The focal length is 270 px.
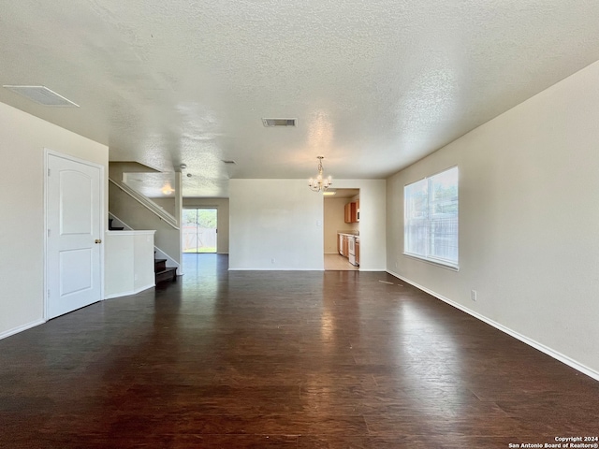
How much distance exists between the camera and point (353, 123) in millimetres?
3398

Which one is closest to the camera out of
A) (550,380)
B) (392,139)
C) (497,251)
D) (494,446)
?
(494,446)

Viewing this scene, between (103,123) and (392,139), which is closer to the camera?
(103,123)

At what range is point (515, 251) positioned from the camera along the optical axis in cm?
294

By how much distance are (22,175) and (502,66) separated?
4.97 m

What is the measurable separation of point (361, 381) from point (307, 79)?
2.52 m

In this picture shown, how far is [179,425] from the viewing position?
5.43 ft

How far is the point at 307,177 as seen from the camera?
23.4 feet

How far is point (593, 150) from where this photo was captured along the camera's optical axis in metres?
2.16

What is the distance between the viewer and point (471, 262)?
12.2 ft

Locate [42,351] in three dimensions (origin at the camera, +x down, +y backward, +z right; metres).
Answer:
(1.22, -2.63, -2.47)

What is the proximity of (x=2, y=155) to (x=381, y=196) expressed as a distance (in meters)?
7.11

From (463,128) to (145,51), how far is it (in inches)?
144

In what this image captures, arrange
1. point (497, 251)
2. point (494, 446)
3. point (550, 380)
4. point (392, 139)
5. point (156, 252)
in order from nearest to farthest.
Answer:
1. point (494, 446)
2. point (550, 380)
3. point (497, 251)
4. point (392, 139)
5. point (156, 252)

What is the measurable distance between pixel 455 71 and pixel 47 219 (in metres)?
4.80

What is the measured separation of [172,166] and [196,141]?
211 cm

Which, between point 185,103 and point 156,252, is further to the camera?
point 156,252

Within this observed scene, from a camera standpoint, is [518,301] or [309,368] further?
[518,301]

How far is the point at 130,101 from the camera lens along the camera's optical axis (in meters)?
2.80

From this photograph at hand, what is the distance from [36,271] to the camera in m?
3.33

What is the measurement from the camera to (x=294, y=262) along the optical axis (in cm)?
759

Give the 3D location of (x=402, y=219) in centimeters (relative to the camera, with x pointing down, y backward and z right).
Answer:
(-12, -628, 237)

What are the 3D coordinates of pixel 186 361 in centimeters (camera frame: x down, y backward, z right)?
(123, -245, -101)
